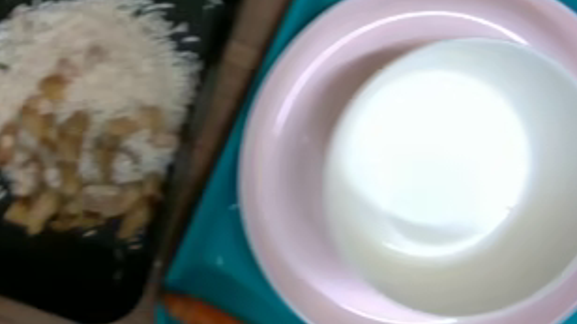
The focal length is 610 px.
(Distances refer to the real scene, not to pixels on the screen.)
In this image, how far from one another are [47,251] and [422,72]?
20.9 cm

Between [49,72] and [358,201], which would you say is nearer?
[49,72]

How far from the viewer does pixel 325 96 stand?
0.985ft

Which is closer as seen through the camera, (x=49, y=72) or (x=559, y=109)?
(x=49, y=72)

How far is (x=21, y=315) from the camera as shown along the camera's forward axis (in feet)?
1.00

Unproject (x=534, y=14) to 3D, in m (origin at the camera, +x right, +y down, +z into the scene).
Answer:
(0.111, -0.067, 0.300)

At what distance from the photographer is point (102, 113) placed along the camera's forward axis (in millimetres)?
281

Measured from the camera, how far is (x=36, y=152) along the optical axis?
28.5 cm

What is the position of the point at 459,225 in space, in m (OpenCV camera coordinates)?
(0.085, 0.033, 0.319)

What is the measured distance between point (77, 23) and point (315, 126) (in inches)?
4.92

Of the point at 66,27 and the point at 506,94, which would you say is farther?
the point at 506,94

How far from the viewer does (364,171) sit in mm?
311

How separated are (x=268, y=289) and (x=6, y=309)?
0.462 feet

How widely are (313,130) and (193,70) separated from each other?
0.215 feet

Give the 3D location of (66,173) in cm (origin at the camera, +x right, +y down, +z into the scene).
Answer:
(-10.7, 0.5, 28.3)

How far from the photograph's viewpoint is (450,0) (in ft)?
0.97

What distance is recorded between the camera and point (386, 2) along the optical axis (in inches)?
11.41

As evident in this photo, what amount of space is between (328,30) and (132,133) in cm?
10.4

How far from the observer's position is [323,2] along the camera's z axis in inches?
11.83

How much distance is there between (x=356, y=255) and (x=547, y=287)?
92 millimetres

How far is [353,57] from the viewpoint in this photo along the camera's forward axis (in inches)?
11.76
